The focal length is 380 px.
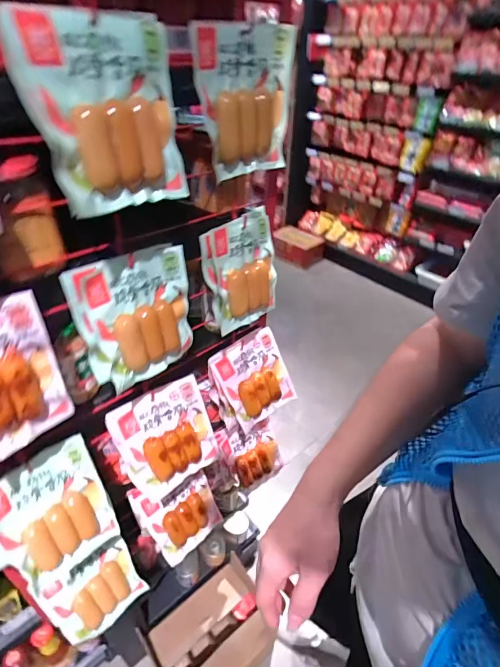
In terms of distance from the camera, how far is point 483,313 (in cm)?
30.8

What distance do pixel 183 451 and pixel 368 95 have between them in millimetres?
2441

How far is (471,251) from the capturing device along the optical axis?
0.952ft

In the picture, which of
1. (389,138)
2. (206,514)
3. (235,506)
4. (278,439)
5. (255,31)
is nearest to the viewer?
(255,31)

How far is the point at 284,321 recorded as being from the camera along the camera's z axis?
7.504 feet

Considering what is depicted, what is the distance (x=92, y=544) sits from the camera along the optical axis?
490 millimetres

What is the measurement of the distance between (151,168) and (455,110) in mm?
2283

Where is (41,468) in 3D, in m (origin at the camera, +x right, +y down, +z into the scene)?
(-0.251, 0.162, 0.457)

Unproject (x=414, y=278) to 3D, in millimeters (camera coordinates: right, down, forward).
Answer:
(1123, -377, 2593)

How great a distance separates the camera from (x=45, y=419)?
1.306 ft

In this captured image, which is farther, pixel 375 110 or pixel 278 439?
pixel 375 110

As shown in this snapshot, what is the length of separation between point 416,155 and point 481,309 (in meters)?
2.408

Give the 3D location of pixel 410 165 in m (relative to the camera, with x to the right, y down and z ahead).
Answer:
(1.008, -1.059, 2.385)

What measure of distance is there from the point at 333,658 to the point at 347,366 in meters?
1.257

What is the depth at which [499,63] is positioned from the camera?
6.115 feet

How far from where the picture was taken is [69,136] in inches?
11.45

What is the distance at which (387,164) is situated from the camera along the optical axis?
2.429 metres

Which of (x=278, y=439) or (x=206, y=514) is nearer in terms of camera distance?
(x=206, y=514)

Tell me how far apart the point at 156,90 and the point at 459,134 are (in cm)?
217.9

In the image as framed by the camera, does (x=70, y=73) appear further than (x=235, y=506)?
No

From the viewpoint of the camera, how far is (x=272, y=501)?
1.587m

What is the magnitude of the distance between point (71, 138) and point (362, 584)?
1.823 ft

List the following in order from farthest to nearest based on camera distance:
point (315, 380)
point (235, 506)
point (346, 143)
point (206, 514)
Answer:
point (346, 143) → point (315, 380) → point (235, 506) → point (206, 514)
